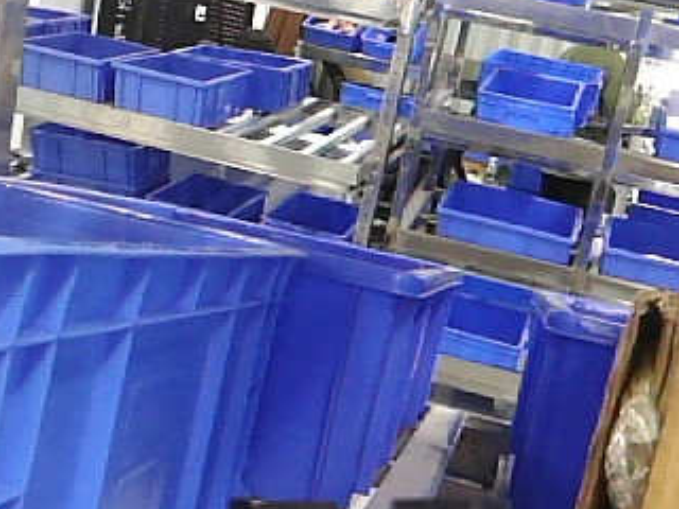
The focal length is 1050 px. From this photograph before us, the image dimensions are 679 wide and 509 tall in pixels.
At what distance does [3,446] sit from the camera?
307 mm

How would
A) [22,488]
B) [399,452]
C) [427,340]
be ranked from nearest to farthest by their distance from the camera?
[22,488], [399,452], [427,340]

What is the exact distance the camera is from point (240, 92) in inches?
110.97

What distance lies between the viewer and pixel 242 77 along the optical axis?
9.203 ft

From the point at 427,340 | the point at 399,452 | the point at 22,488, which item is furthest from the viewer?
the point at 427,340

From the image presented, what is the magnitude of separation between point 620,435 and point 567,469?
32.2 centimetres

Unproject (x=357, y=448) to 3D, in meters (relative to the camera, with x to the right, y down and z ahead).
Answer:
(0.012, 0.122, 0.657)

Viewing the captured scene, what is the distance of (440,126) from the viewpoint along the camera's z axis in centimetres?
277.0

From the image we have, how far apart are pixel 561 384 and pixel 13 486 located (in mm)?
401

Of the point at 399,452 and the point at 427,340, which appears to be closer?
the point at 399,452

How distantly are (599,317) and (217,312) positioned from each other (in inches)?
10.02

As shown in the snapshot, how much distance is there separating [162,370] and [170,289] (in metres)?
0.04

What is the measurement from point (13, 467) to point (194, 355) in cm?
16.6

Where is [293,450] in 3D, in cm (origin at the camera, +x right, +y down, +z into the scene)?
(-2.7, 12.2, 65.3)

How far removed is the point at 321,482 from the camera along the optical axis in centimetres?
65.6

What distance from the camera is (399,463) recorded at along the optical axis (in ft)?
2.50

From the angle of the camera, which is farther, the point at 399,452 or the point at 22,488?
the point at 399,452

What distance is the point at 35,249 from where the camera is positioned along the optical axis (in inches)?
11.22

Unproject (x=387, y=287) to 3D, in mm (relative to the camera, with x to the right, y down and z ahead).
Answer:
(30, 20, 640)

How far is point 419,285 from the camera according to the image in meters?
0.64

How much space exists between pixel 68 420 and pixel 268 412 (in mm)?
302

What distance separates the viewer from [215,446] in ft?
1.80
